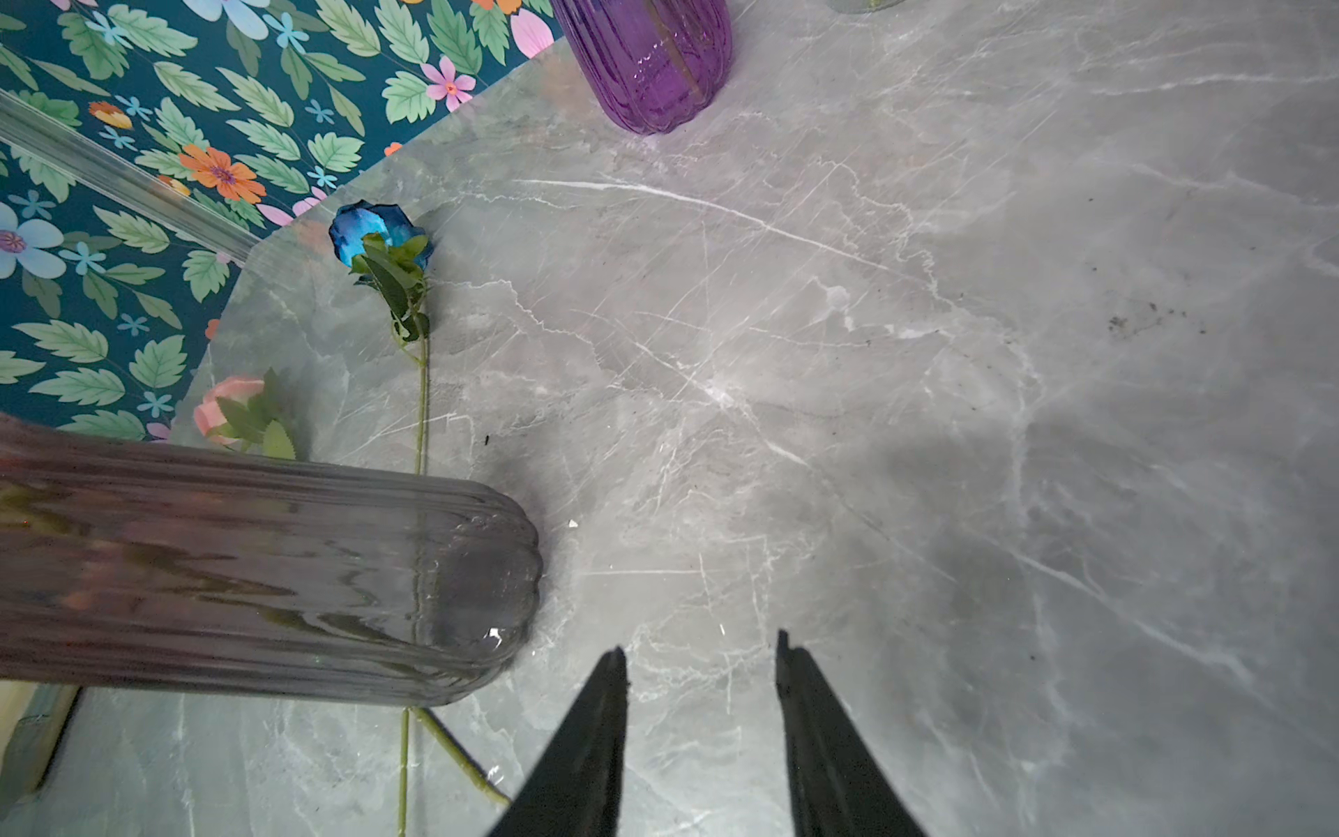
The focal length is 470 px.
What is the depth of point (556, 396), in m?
0.297
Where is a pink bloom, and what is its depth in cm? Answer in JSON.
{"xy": [239, 388], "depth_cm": 44.3}
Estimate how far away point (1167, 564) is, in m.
0.147
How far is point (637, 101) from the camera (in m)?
0.332
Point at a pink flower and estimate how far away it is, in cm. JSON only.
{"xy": [448, 88], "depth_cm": 55.7}
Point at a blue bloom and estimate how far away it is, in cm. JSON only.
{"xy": [360, 219], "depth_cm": 39.7}
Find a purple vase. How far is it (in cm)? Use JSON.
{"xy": [653, 47], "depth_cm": 30.4}
